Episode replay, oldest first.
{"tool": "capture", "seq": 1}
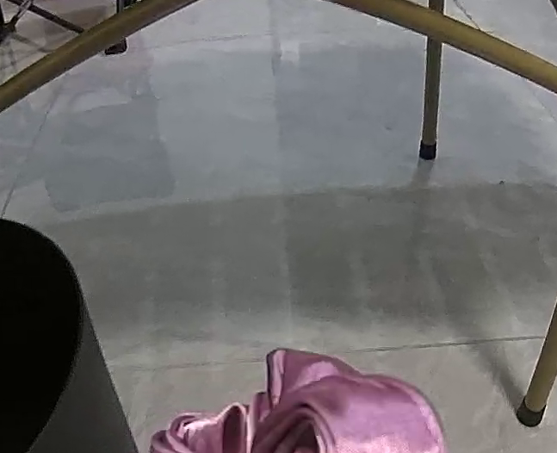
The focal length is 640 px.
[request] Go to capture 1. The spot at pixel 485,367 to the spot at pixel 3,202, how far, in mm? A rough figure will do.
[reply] 653
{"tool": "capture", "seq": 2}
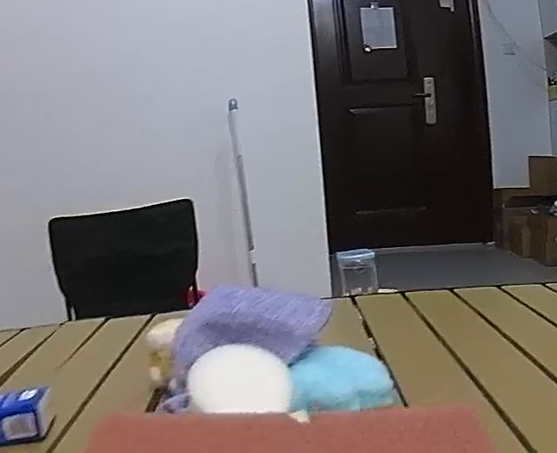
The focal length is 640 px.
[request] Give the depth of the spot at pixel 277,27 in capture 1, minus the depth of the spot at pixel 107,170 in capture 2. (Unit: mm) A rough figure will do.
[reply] -682
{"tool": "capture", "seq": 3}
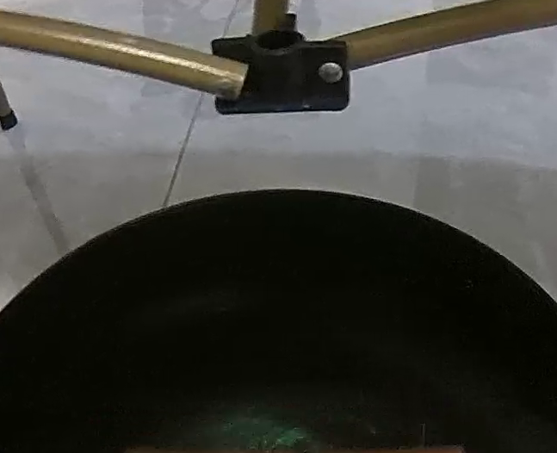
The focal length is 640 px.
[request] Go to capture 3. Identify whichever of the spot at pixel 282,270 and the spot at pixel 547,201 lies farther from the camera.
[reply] spot at pixel 547,201
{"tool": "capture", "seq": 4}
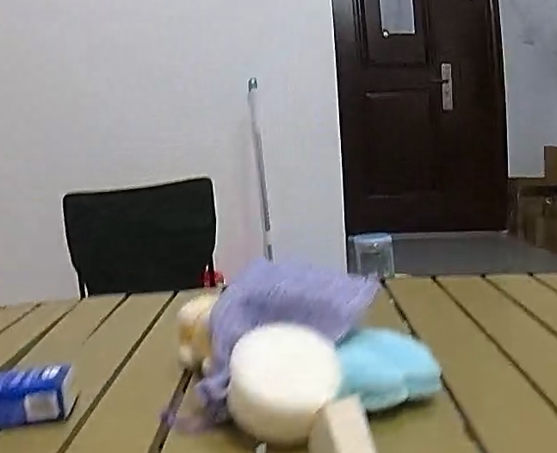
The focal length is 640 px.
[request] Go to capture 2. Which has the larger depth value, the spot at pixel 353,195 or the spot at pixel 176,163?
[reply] spot at pixel 353,195
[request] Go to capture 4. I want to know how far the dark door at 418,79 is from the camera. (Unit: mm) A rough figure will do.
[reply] 4079
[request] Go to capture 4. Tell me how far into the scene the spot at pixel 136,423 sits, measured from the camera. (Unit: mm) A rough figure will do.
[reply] 381
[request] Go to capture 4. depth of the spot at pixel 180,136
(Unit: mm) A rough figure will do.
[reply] 1901
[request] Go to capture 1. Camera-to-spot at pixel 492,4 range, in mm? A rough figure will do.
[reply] 1362
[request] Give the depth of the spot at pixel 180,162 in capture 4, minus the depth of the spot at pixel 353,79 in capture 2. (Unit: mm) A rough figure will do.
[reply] -2233
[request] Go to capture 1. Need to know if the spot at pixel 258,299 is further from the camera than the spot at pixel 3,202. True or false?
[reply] false
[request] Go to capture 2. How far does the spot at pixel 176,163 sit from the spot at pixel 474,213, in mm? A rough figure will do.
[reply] 2771
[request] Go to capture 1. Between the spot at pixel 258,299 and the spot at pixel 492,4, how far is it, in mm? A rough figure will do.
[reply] 1058
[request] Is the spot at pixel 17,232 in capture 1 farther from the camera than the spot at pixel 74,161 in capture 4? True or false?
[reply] false
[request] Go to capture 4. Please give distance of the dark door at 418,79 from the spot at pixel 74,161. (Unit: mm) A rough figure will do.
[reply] 2755
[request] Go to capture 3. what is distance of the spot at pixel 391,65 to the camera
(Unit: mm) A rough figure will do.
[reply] 805
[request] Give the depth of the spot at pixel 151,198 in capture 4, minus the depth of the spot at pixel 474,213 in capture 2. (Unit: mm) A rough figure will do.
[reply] -2725
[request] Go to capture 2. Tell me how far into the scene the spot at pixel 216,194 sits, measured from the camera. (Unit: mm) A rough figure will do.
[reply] 1933
